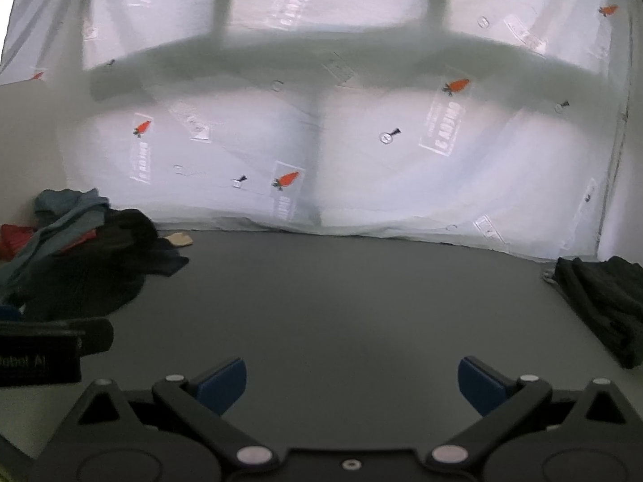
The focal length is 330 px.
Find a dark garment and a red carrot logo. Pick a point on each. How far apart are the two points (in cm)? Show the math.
Dark garment: at (100, 274), depth ~ 54.3 cm
Red carrot logo: at (286, 179), depth ~ 81.9 cm
Difference across the image ~ 43.1 cm
Depth difference = 81.9 - 54.3 = 27.6 cm
Straight-line distance = sqrt(difference across the image**2 + depth difference**2) = sqrt(43.1**2 + 27.6**2) = 51.2 cm
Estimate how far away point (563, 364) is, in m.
0.469
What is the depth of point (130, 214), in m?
0.671
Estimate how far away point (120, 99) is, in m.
0.693
